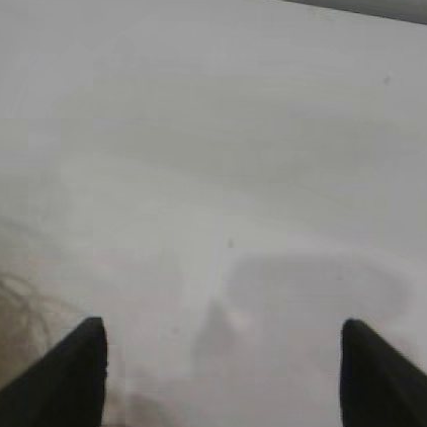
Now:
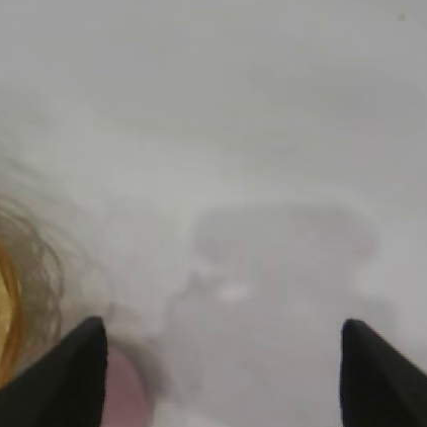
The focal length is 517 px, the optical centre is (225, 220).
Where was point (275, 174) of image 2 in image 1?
[280, 250]
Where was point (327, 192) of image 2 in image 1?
[332, 263]
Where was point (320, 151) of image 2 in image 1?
[320, 223]
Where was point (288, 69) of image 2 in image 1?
[282, 150]
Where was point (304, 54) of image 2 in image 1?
[295, 135]
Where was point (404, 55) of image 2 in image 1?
[389, 126]
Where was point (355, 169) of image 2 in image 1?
[356, 238]
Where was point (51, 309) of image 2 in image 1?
hidden
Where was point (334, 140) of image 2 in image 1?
[333, 212]
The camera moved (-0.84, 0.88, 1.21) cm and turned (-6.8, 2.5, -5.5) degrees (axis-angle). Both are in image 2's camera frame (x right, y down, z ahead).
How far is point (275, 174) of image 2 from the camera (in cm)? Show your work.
Same point in image 1: (280, 250)
Lens distortion: small
Without the rotation = (280, 250) rotated by (6.8, -2.5, 5.5) degrees = (257, 193)
Shift in y = 193 - 174 = 19 px
Pixels from centre = 193 - 220 = -27 px
Depth = (focal length * move down - pixels from centre * move ahead) / shift = (517 * 0.88 - (-27) * 1.21) / 19 = (454.96 - (-32.67)) / 19 = 487.63 / 19 = 25.7 cm
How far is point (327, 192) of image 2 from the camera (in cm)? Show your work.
Same point in image 1: (332, 263)
Lens distortion: small
Without the rotation = (332, 263) rotated by (6.8, -2.5, 5.5) degrees = (307, 210)
Shift in x = 307 - 327 = -20 px
Pixels from centre = 307 - 225 = 82 px
Depth = (focal length * move right - pixels from centre * move ahead) / shift = (517 * (-0.84) - 82 * 1.21) / (-20) = (-434.28 - 99.22) / (-20) = -533.5 / (-20) = 26.7 cm
